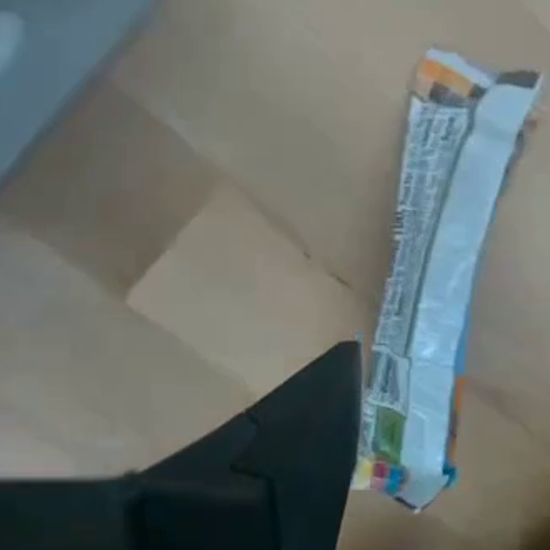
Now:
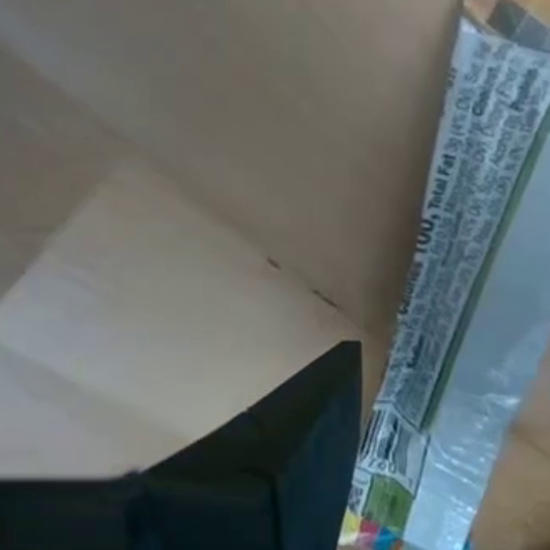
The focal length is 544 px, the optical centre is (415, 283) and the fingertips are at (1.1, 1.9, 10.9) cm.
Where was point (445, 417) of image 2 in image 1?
[418, 341]
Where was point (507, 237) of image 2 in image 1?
[443, 215]
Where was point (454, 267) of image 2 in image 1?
[417, 239]
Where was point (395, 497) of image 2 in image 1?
[394, 423]
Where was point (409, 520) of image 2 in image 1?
[403, 441]
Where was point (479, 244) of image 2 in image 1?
[430, 220]
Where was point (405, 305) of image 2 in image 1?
[391, 272]
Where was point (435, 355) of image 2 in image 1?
[409, 303]
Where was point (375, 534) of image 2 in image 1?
[385, 477]
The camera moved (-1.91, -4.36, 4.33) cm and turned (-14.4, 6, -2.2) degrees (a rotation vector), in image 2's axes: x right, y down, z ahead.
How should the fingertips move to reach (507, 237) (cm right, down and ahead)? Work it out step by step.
In image 1: (443, 215)
Lens distortion: small
With the camera's turn undone = (443, 215) rotated by (14.4, -6, 2.2) degrees = (391, 68)
Disparity in y = 68 - 237 = -169 px
Pixels from centre = 68 - 283 = -215 px
Depth = (focal length × move down - pixels from centre × move ahead) / disparity = (544 × (-4.36) - (-215) × 4.33) / (-169) = (-2371.84 - (-930.95)) / (-169) = -1440.89 / (-169) = 8.5 cm
Right of the camera = (x - centre x) × depth / focal length = (507 - 415) × 8.5 / 544 = 1.4 cm
Down from the camera = (y - centre y) × depth / focal length = (237 - 283) × 8.5 / 544 = -0.7 cm
Offset = (right, down, depth) - fingertips = (1.4, -0.7, 8.5) - (1.1, 1.9, 10.9) = (0.3, -2.6, -2.4) cm
Would closing now pinch that exact spot? no
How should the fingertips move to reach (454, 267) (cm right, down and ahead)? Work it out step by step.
In image 1: (417, 239)
Lens distortion: small
With the camera's turn undone = (417, 239) rotated by (14.4, -6, 2.2) degrees = (363, 94)
Disparity in y = 94 - 267 = -173 px
Pixels from centre = 94 - 283 = -189 px
Depth = (focal length × move down - pixels from centre × move ahead) / disparity = (544 × (-4.36) - (-189) × 4.33) / (-173) = (-2371.84 - (-818.37)) / (-173) = -1553.47 / (-173) = 9.0 cm
Right of the camera = (x - centre x) × depth / focal length = (454 - 415) × 9.0 / 544 = 0.6 cm
Down from the camera = (y - centre y) × depth / focal length = (267 - 283) × 9.0 / 544 = -0.3 cm
Offset = (right, down, depth) - fingertips = (0.6, -0.3, 9.0) - (1.1, 1.9, 10.9) = (-0.5, -2.2, -1.9) cm
Would closing now pinch that exact spot? no
